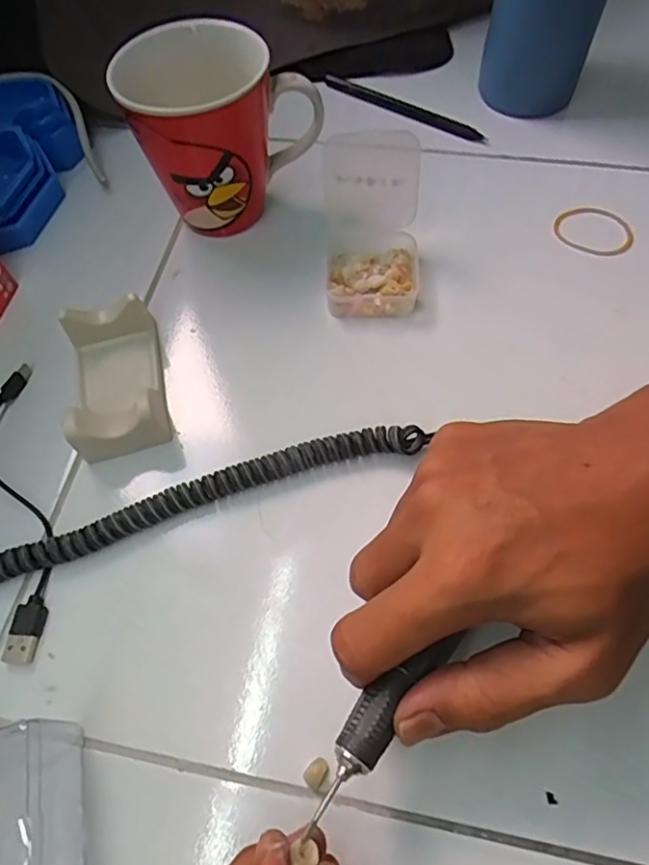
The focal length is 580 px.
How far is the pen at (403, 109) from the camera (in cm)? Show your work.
Edge pixels: (323, 77), (486, 140)
True size parallel to the image plane ≈ 13.3 cm
Apparent size = sqrt((486 - 323)^2 + (140 - 77)^2) = 175 px
Distance from the camera = focal length * true size / apparent size = 580 * 13.3 / 175 = 44.1 cm
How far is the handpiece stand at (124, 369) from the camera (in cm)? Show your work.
Edge pixels: (98, 310), (123, 455)
True size parallel to the image plane ≈ 7.9 cm
Apparent size = sqrt((123 - 98)^2 + (455 - 310)^2) = 147 px
Distance from the camera = focal length * true size / apparent size = 580 * 7.9 / 147 = 31.2 cm
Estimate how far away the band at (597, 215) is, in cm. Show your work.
Edge pixels: (553, 221), (633, 243)
True size parallel to the image plane ≈ 5.3 cm
Apparent size = sqrt((633 - 553)^2 + (243 - 221)^2) = 83 px
Distance from the camera = focal length * true size / apparent size = 580 * 5.3 / 83 = 37.0 cm
